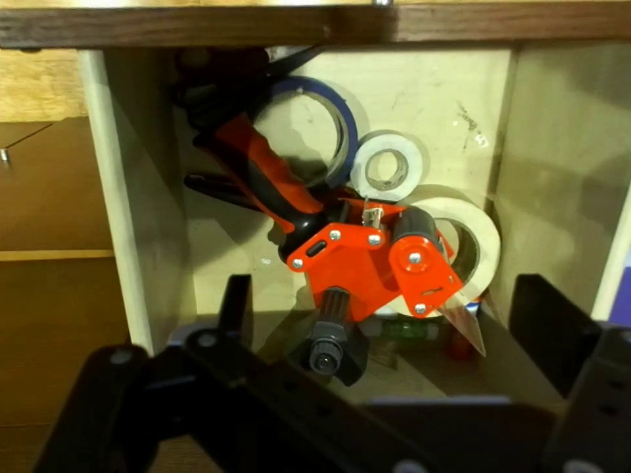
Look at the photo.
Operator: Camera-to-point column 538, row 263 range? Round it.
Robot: 0.38 m
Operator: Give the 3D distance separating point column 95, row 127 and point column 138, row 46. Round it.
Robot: 0.05 m
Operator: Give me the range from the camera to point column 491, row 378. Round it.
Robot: 0.46 m
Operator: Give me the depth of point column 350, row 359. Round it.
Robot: 0.41 m
